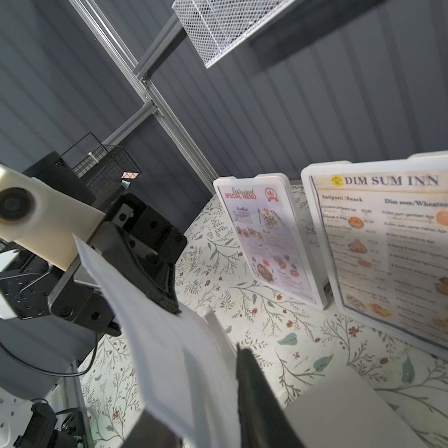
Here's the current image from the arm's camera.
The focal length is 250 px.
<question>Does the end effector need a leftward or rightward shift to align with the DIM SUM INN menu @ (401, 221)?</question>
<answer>Right</answer>
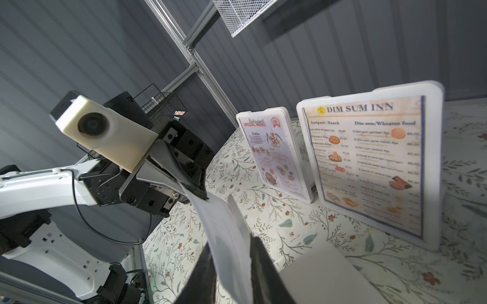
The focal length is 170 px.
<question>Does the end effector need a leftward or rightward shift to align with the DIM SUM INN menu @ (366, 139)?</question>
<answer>Right</answer>
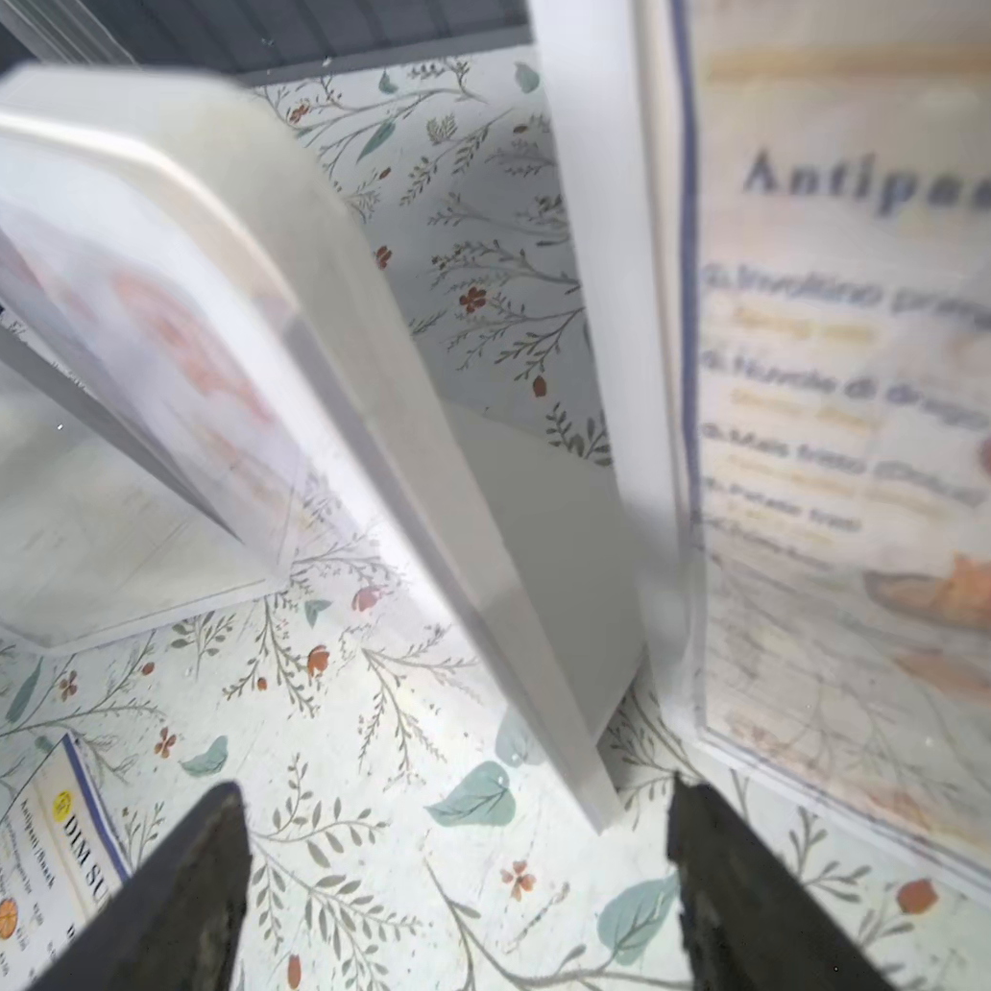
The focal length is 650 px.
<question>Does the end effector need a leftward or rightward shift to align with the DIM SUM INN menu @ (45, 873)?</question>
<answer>Left</answer>
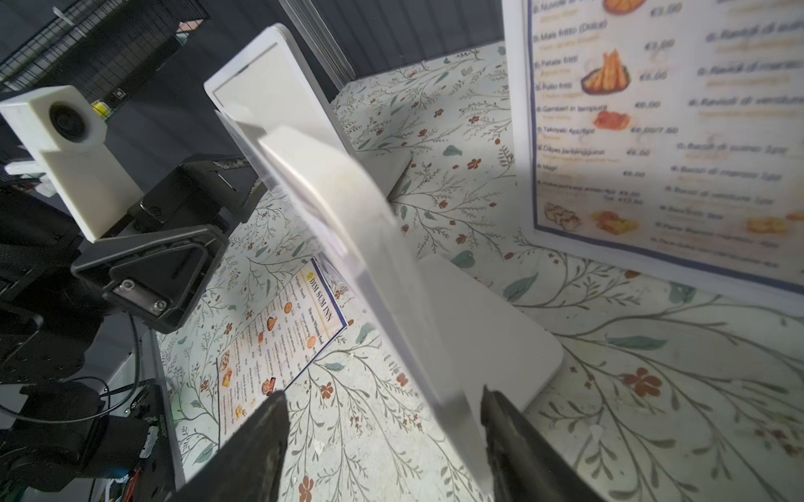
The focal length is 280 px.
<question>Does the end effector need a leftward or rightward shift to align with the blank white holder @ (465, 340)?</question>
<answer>Right</answer>
